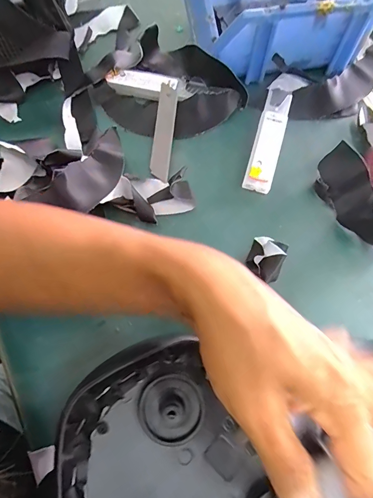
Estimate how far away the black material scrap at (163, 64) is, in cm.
34.5
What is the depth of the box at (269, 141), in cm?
33.6
